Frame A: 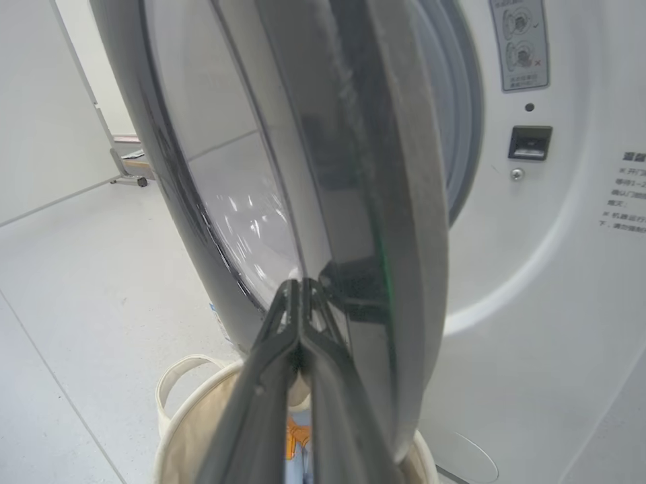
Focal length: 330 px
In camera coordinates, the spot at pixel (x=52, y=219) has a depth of 172.7 cm.
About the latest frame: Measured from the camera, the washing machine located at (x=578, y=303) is 23.9 cm away.
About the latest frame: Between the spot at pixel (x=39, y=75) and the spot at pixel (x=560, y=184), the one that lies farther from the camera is the spot at pixel (x=39, y=75).
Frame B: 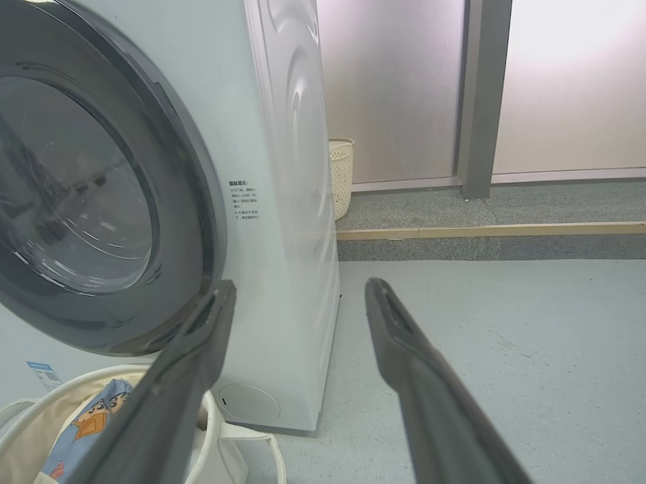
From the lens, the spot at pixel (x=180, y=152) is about 32.9 cm away.
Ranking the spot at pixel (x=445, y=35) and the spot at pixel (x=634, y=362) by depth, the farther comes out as the spot at pixel (x=445, y=35).
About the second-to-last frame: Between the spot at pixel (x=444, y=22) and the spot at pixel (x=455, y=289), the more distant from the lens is the spot at pixel (x=455, y=289).
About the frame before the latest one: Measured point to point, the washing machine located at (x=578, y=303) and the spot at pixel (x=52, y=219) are 225.8 cm apart.
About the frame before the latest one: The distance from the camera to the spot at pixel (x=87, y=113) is 176.9 cm.
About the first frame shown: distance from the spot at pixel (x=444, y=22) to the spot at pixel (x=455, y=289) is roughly 21.6 cm
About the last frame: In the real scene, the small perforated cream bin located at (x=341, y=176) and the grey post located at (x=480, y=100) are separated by 50.9 cm, point to point.
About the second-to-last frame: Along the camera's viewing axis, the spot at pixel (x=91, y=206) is 181.0 cm out.
